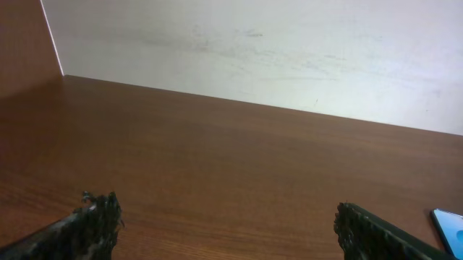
the phone seen at (447, 220) lateral displacement relative to the gripper (cm):
30.3 to the right
the phone seen at (447, 220) approach-axis distance ahead of gripper (cm):
16.8
